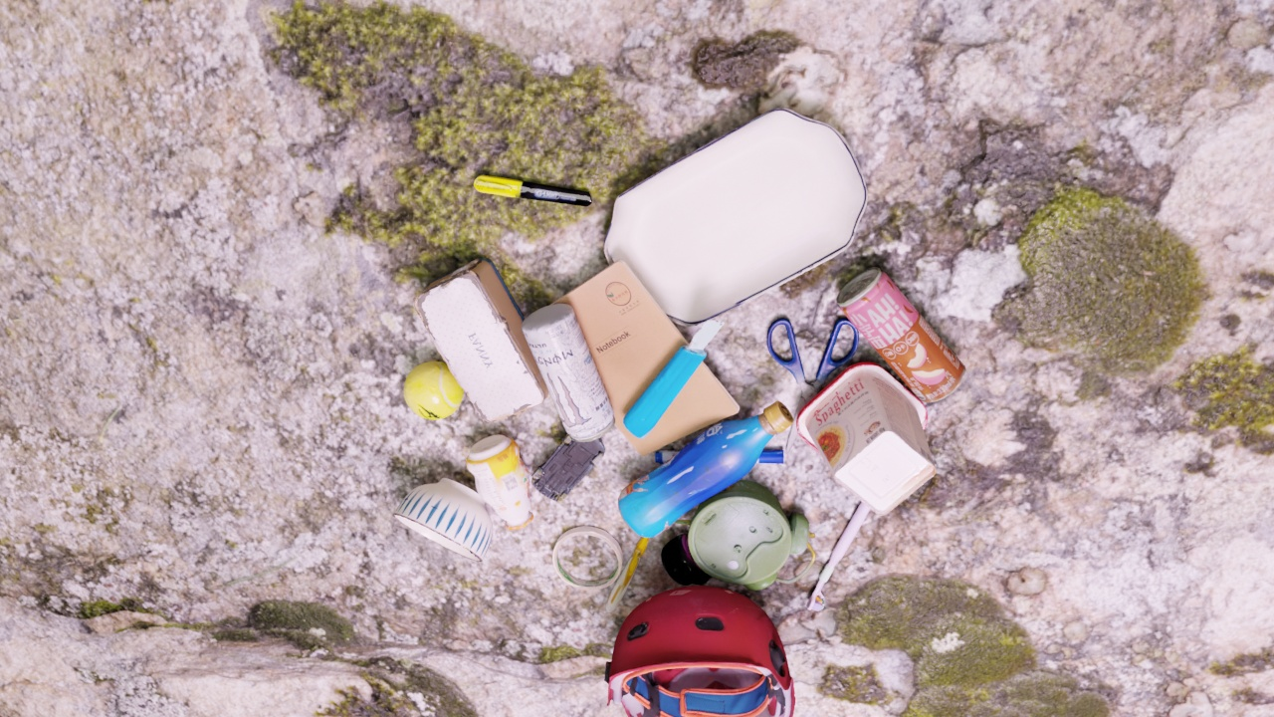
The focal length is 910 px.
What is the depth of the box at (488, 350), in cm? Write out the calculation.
Edge pixels: (449, 274), (518, 412)
Physical span: about 16.9 cm
Apparent span = sqrt((518 - 449)^2 + (412 - 274)^2) = 154 px
Depth = focal length * physical span / apparent span = 910 * 16.9 / 154 = 99.9 cm
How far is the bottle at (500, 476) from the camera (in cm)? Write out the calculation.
Edge pixels: (485, 437), (520, 528)
Physical span: about 11.3 cm
Apparent span = sqrt((520 - 485)^2 + (528 - 437)^2) = 97 px
Depth = focal length * physical span / apparent span = 910 * 11.3 / 97 = 106.0 cm
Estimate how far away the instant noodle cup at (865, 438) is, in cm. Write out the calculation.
Edge pixels: (827, 384), (921, 486)
Physical span: about 14.3 cm
Apparent span = sqrt((921 - 827)^2 + (486 - 384)^2) = 139 px
Depth = focal length * physical span / apparent span = 910 * 14.3 / 139 = 93.6 cm
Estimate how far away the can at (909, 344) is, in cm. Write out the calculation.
Edge pixels: (852, 279), (950, 394)
Physical span: about 15.6 cm
Apparent span = sqrt((950 - 852)^2 + (394 - 279)^2) = 151 px
Depth = focal length * physical span / apparent span = 910 * 15.6 / 151 = 94.0 cm
